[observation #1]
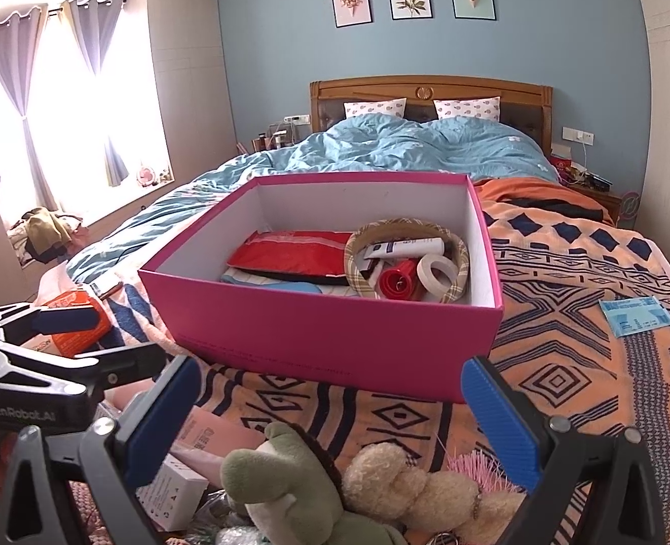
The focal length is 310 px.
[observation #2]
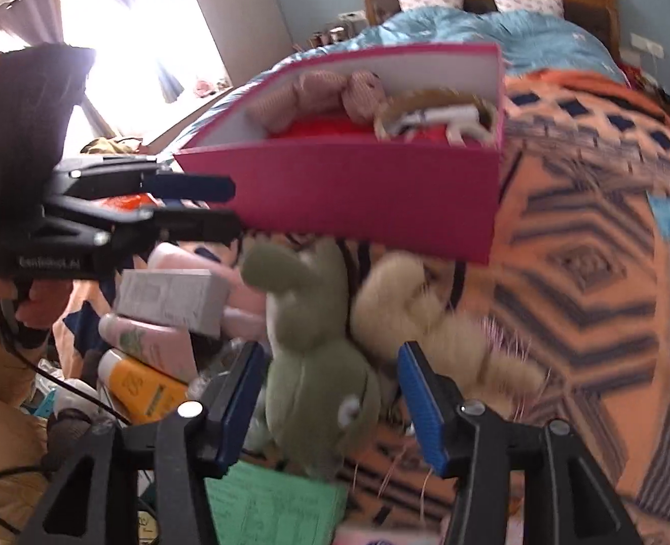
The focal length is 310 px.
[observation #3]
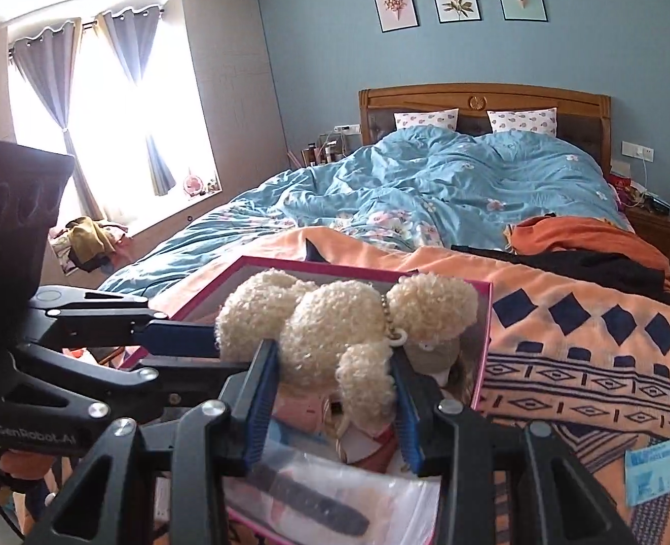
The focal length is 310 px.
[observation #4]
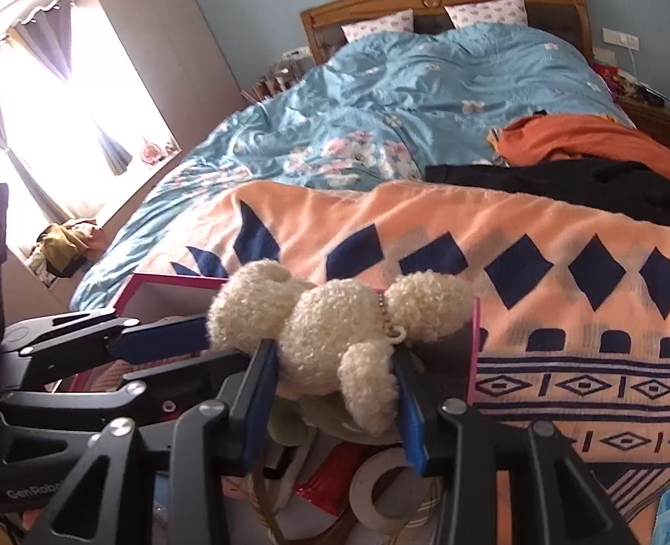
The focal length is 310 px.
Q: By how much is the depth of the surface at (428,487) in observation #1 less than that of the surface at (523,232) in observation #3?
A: 22.1 inches.
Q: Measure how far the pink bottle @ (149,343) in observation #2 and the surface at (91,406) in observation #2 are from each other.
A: Roughly 3.6 inches.
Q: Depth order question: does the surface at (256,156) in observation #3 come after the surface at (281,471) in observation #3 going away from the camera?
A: Yes.
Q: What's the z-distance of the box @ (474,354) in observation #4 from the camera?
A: Roughly 4.8 inches.
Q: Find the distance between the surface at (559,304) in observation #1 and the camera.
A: Roughly 11.7 inches.
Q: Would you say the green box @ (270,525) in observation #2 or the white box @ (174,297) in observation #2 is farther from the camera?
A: The white box.
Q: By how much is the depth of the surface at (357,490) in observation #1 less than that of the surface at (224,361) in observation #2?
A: 3.3 inches.
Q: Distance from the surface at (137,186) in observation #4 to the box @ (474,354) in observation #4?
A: Roughly 101.0 inches.
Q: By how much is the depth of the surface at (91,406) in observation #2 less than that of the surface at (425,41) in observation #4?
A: 39.6 inches.
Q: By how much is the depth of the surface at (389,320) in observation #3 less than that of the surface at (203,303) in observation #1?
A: 5.0 inches.
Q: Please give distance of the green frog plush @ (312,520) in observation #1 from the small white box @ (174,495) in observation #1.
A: Roughly 4.1 inches.
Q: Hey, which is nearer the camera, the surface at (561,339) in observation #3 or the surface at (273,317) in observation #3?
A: The surface at (273,317) in observation #3.
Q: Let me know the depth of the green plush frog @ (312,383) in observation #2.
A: Roughly 5.7 inches.
